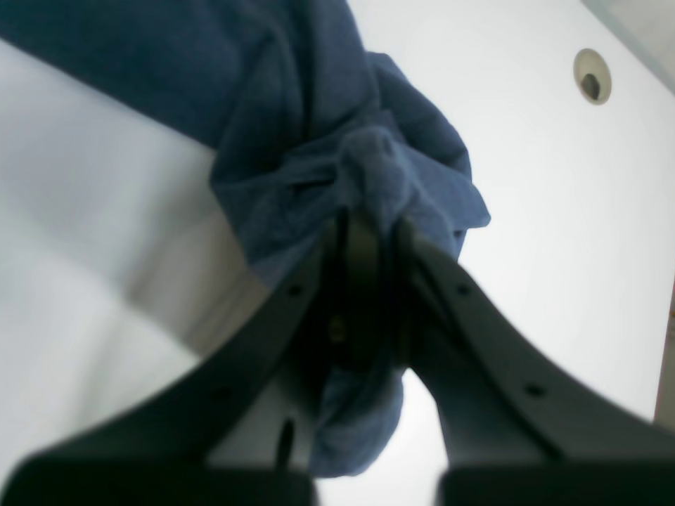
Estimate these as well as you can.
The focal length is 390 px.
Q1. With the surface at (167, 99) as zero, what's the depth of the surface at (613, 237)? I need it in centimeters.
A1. ~14.7 centimetres

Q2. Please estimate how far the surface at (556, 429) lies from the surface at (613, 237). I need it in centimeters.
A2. ~44.4 centimetres

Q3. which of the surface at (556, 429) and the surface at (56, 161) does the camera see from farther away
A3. The surface at (56, 161)

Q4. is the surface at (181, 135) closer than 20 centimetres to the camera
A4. Nope

